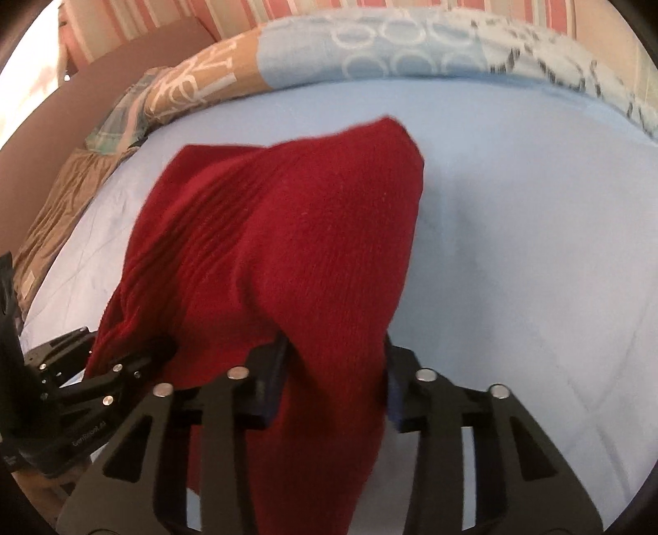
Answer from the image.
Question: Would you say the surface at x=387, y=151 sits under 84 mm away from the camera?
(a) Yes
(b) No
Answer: b

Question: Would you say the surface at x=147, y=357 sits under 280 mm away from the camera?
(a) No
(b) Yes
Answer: b

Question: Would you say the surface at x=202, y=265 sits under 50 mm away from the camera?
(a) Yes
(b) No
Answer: b

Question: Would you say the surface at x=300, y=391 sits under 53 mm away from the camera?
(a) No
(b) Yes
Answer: a

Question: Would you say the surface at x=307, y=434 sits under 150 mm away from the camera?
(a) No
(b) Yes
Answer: b

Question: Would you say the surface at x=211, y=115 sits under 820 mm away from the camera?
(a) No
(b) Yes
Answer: b

